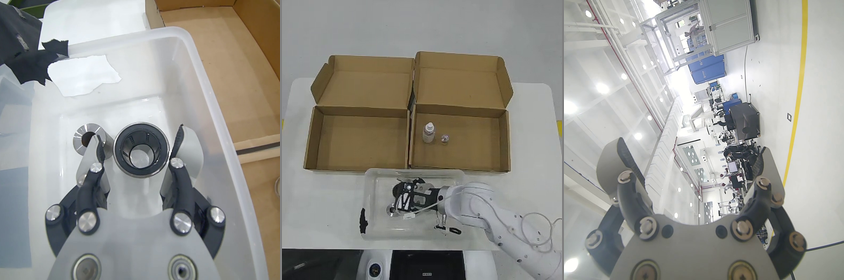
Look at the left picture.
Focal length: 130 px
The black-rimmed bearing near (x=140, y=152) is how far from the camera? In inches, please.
7.2 in
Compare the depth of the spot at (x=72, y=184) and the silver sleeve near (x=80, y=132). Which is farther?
The spot at (x=72, y=184)
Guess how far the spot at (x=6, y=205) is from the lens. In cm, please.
18.9 cm
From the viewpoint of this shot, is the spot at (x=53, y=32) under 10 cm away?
No
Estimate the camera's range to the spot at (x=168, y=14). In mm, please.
242 mm
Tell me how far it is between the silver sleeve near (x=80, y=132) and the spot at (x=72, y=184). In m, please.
0.086 m
